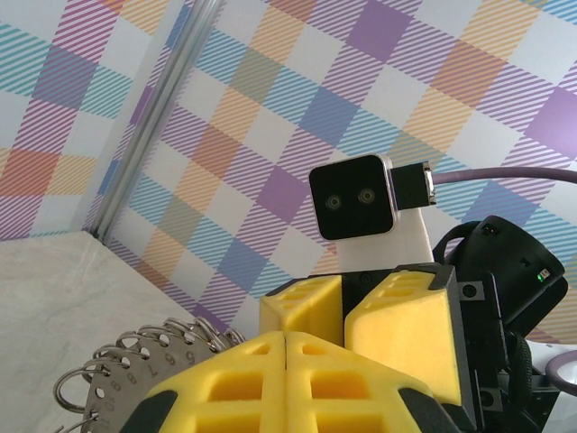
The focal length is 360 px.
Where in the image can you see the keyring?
(122, 383)

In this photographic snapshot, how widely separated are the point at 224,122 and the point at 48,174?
0.346 m

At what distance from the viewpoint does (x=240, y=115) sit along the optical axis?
734mm

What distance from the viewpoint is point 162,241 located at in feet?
2.653

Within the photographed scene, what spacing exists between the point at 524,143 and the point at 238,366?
0.683 meters

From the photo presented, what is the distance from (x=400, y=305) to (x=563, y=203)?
64.9 centimetres

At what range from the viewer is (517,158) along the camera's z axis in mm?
596

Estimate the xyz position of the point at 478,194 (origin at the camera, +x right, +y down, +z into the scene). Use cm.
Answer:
(34.3, -4.1, 61.8)

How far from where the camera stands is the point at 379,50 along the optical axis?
2.119 ft

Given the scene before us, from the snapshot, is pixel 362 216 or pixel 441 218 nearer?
pixel 362 216

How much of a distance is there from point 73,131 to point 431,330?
0.710 meters

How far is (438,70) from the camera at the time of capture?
2.033 feet

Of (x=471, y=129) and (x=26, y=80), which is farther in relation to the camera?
(x=471, y=129)

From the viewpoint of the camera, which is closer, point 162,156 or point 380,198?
point 380,198

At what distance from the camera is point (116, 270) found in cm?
71.0

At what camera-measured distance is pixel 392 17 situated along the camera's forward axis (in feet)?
2.078

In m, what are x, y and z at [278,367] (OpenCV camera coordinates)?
(-0.001, 0.030, 0.071)

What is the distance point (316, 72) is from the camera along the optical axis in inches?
26.86
